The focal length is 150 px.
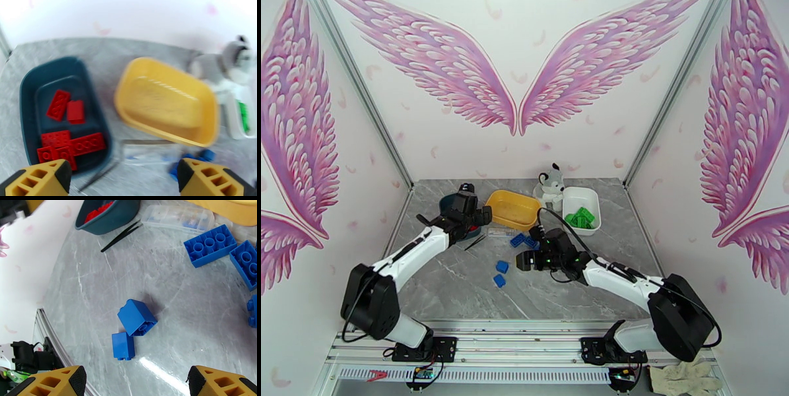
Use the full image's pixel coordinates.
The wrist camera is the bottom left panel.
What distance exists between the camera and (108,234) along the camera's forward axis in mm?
317

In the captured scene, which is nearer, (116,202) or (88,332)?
(116,202)

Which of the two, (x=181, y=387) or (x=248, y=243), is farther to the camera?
(x=181, y=387)

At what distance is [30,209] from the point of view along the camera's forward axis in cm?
16.3

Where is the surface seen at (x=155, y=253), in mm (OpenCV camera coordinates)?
(41, -70, 224)

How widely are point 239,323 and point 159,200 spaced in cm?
25.5

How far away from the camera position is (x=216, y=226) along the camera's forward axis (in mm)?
161

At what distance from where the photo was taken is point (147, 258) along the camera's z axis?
23.2 cm

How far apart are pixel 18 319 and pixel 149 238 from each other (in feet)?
2.18

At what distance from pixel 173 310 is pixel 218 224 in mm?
138

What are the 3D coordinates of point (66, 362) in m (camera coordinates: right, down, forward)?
(-0.171, 0.171, 0.347)

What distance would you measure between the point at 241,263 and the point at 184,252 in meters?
0.09

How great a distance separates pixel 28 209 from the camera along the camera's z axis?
159mm

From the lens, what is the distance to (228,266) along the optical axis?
14.7 centimetres

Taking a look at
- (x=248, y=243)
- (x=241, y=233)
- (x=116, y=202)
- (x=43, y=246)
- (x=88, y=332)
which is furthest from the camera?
(x=43, y=246)

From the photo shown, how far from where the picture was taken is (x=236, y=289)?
0.14m

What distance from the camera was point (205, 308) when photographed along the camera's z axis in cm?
16.0
